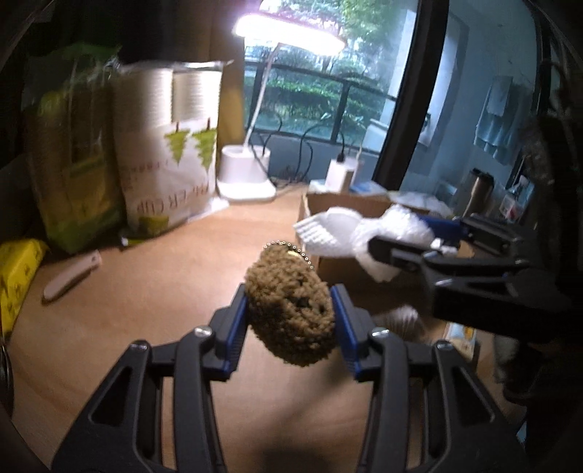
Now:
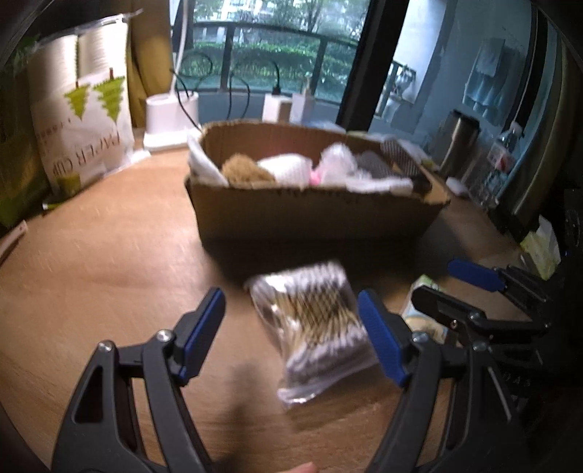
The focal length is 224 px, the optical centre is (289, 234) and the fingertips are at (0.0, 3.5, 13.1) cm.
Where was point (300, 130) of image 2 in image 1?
[363, 198]
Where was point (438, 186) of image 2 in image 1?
[465, 246]
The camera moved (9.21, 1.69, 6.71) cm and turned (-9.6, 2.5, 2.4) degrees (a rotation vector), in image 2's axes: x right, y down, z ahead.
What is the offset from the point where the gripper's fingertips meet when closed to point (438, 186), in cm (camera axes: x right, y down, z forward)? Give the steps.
In image 1: (465, 246)
Lens distortion: too large to triangulate
Estimated depth ≈ 21.9 cm
Right of the camera ≈ 17.8 cm
Down from the camera ≈ -5.8 cm
From the fingertips = (right, down, depth) - fingertips = (17.8, -5.8, 21.9) - (0.0, 3.5, 13.1) = (17.8, -9.3, 8.8) cm
If I closed now, would that point be between the fingertips? no
